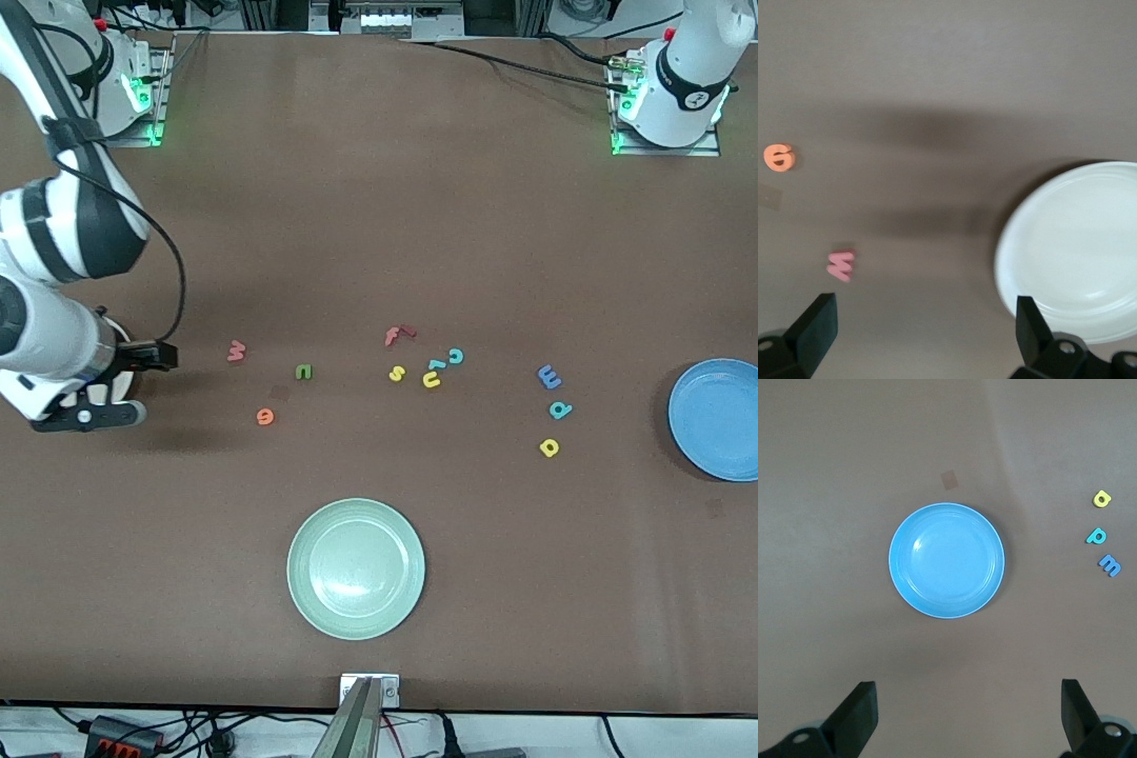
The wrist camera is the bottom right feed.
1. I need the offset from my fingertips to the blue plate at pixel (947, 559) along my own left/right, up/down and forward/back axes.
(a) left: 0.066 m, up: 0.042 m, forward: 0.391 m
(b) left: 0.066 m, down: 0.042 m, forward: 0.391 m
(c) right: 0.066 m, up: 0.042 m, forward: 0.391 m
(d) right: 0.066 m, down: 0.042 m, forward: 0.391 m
(a)
